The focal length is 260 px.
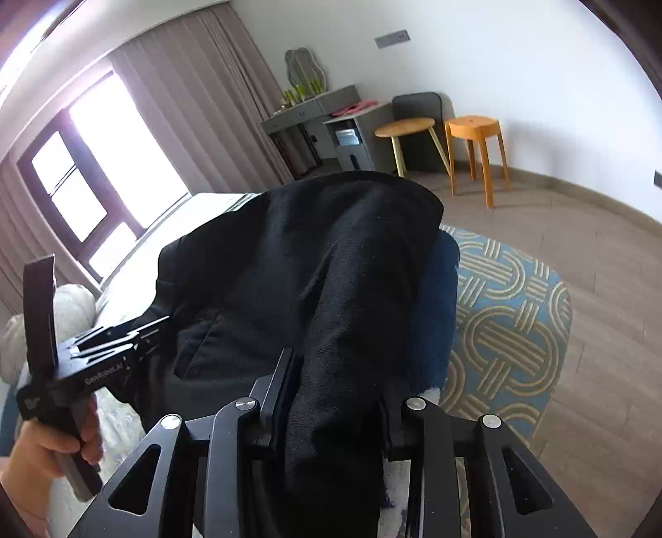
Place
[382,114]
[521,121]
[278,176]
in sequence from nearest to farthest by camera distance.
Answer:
[521,121] < [382,114] < [278,176]

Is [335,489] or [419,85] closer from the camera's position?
[335,489]

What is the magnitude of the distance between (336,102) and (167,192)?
1.661 metres

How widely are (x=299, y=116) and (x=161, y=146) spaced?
1.189 meters

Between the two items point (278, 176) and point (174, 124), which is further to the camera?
point (278, 176)

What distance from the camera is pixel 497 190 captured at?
3.710 ft

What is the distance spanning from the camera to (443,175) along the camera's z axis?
143.7 cm

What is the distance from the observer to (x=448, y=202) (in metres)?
1.224

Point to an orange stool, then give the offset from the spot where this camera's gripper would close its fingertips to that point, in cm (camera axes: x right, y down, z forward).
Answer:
(473, 129), offset (63.4, -76.2, 71.9)

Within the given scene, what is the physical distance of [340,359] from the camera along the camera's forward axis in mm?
81

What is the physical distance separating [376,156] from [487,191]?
2.586 ft

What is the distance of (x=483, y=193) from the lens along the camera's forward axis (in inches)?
45.52

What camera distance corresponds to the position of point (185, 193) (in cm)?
198.1

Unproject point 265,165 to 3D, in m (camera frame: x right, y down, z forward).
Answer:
(-0.654, -1.217, 2.212)

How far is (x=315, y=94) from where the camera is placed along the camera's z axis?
1693mm

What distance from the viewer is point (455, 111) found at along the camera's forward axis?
3.747 ft

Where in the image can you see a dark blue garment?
(439,306)

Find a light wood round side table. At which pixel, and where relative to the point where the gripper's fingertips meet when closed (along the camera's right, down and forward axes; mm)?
(408, 128), offset (433, -966, 1082)

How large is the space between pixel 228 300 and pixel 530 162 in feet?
5.444

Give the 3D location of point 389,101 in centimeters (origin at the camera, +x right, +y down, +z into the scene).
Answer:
(40.0, -132.8, 140.3)
